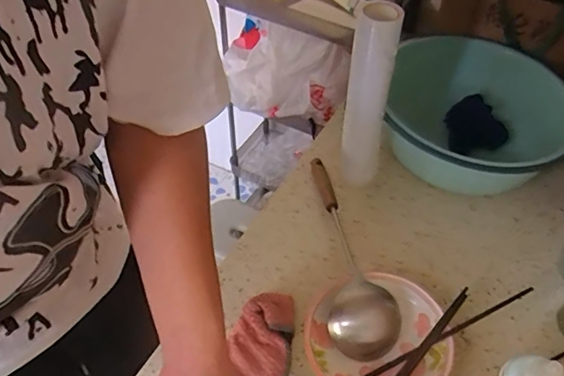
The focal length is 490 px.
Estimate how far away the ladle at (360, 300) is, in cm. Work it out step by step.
Edges: (319, 159), (340, 352)
True size ~ 28.0 cm
Size in the image = sqrt((340 - 319)**2 + (352 - 159)**2) = 194 px
Depth = focal length * true size / size in the image = 490 * 28.0 / 194 = 70.7 cm
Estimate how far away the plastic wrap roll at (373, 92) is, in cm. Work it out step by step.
Edges: (382, 0), (350, 184)
True size ~ 27.1 cm
Size in the image = sqrt((382 - 350)**2 + (184 - 0)**2) = 187 px
Depth = focal length * true size / size in the image = 490 * 27.1 / 187 = 71.0 cm
